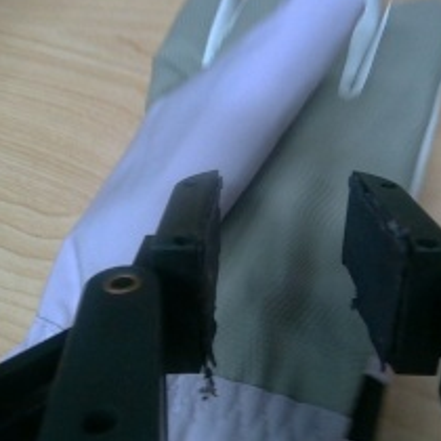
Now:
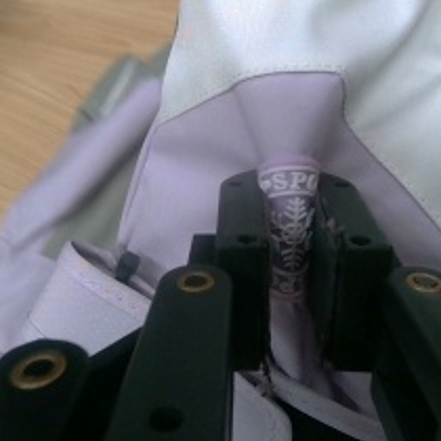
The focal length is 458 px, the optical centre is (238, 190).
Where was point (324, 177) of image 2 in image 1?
moved
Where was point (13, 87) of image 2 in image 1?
[32, 52]
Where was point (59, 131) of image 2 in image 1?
[120, 109]
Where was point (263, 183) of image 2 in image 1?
moved
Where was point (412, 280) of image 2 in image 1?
on the gripper
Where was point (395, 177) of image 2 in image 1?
out of view
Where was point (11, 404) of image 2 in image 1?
on the gripper
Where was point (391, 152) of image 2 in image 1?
out of view
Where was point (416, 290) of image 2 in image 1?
on the gripper
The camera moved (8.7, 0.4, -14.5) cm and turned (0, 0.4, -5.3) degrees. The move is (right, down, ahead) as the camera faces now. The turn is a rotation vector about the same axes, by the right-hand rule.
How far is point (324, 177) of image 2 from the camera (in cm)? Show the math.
In image 1: it moved, so can't triangulate
Depth ≈ 10.4 cm
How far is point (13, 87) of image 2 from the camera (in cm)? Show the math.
In image 1: (32, 52)
Lens distortion: small
Without the rotation = (32, 52) rotated by (0, -0.4, 5.3) degrees = (42, 33)
Disparity in y = 33 - 87 = -54 px
Pixels from centre = 33 - 190 = -157 px
Depth = (focal length * move down - pixels from centre * move ahead) / disparity = (458 * 0.4 - (-157) * (-14.5)) / (-54) = (183.2 - 2276.5) / (-54) = -2093.3 / (-54) = 38.8 cm
